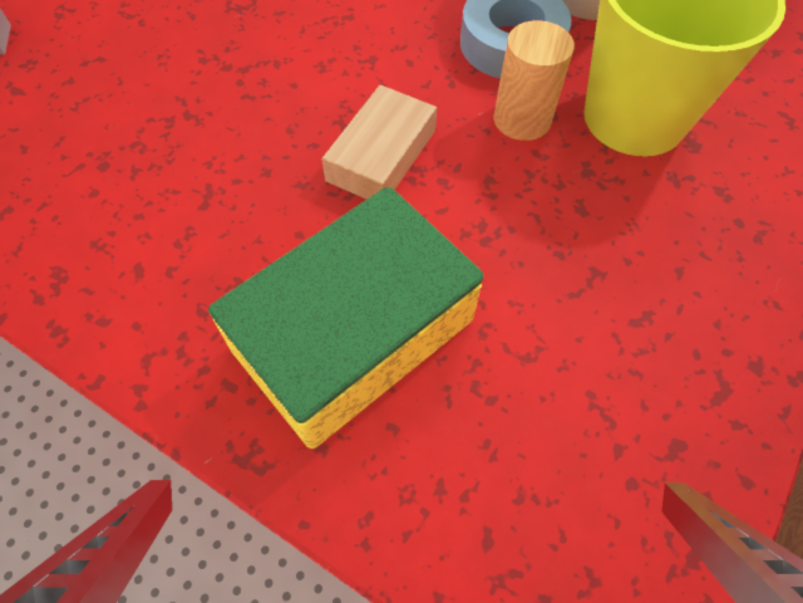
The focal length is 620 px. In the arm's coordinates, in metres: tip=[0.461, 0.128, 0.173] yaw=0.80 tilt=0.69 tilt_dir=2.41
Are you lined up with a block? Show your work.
Block: at (379, 143)
Going straight down, the gripper lands at: (410, 556)
Gap right in the image ≈ -0.013 m
Gap up in the image ≈ 0.188 m
Image right, in the arm's axes = (cos(yaw), sin(yaw)) = (cos(0.80), sin(0.80)) = (0.697, 0.717)
Image up, in the arm's axes = (-sin(yaw), cos(yaw)) = (-0.717, 0.697)
Move = gap right * image right + gap up * image up = -0.013 * (0.697, 0.717) + 0.188 * (-0.717, 0.697) = (-0.144, 0.122) m
Target = tip + move = (0.461, 0.128) + (-0.144, 0.122) = (0.317, 0.250) m
Distance to move = sqrt((-0.144)^2 + 0.122^2) = 0.189 m
Lined up (within 0.02 m)? 0.189 >= 0.02, so no
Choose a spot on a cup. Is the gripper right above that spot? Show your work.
Cup: at (666, 74)
Going straight down, the gripper lands at: (410, 556)
Gap right in the image ≈ 0.114 m
Gap up in the image ≈ 0.189 m
Image right, in the arm's axes = (cos(yaw), sin(yaw)) = (cos(0.80), sin(0.80)) = (0.697, 0.717)
Image up, in the arm's axes = (-sin(yaw), cos(yaw)) = (-0.717, 0.697)
Move = gap right * image right + gap up * image up = 0.114 * (0.697, 0.717) + 0.189 * (-0.717, 0.697) = (-0.056, 0.213) m
Target = tip + move = (0.461, 0.128) + (-0.056, 0.213) = (0.405, 0.341) m
Distance to move = sqrt((-0.056)^2 + 0.213^2) = 0.220 m
Lined up (within 0.02 m)? 0.220 >= 0.02, so no
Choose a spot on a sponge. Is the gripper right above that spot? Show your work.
Sponge: at (349, 313)
Going straight down, the gripper lands at: (410, 556)
Gap right in the image ≈ -0.023 m
Gap up in the image ≈ 0.082 m
Image right, in the arm's axes = (cos(yaw), sin(yaw)) = (cos(0.80), sin(0.80)) = (0.697, 0.717)
Image up, in the arm's axes = (-sin(yaw), cos(yaw)) = (-0.717, 0.697)
Move = gap right * image right + gap up * image up = -0.023 * (0.697, 0.717) + 0.082 * (-0.717, 0.697) = (-0.075, 0.041) m
Target = tip + move = (0.461, 0.128) + (-0.075, 0.041) = (0.386, 0.169) m
Distance to move = sqrt((-0.075)^2 + 0.041^2) = 0.085 m
Lined up (within 0.02 m)? 0.085 >= 0.02, so no
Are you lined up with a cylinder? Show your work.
Cylinder: at (532, 79)
Going straight down, the gripper lands at: (410, 556)
Gap right in the image ≈ 0.061 m
Gap up in the image ≈ 0.208 m
Image right, in the arm's axes = (cos(yaw), sin(yaw)) = (cos(0.80), sin(0.80)) = (0.697, 0.717)
Image up, in the arm's axes = (-sin(yaw), cos(yaw)) = (-0.717, 0.697)
Move = gap right * image right + gap up * image up = 0.061 * (0.697, 0.717) + 0.208 * (-0.717, 0.697) = (-0.107, 0.189) m
Target = tip + move = (0.461, 0.128) + (-0.107, 0.189) = (0.354, 0.317) m
Distance to move = sqrt((-0.107)^2 + 0.189^2) = 0.217 m
Lined up (within 0.02 m)? 0.217 >= 0.02, so no
